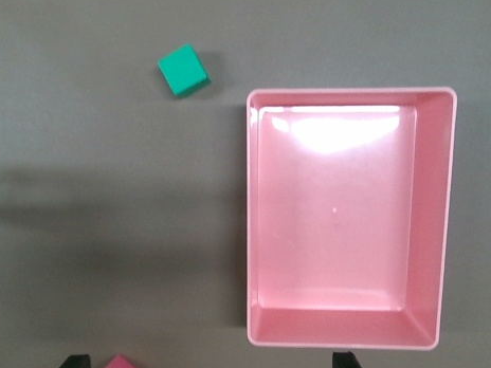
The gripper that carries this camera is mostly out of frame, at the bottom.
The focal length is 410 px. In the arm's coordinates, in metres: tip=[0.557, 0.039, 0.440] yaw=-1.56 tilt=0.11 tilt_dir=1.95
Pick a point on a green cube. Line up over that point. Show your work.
Green cube: at (184, 71)
Where the gripper would land: (259, 203)
Offset right in the picture ≈ -0.095 m
Offset up in the picture ≈ 0.181 m
Picture right, in the arm's axes = (cos(yaw), sin(yaw)) = (cos(-1.56), sin(-1.56)) = (0.011, -1.000)
Picture up, in the arm's axes = (-sin(yaw), cos(yaw)) = (1.000, 0.011)
Move = offset right * picture right + offset up * picture up = -0.095 * (0.011, -1.000) + 0.181 * (1.000, 0.011) = (0.180, 0.097) m
New position = tip + move = (0.557, 0.039) + (0.180, 0.097) = (0.737, 0.136) m
Distance to move = sqrt(0.180^2 + 0.097^2) = 0.204 m
Lined up already (within 0.02 m)? 0.204 >= 0.02, so no
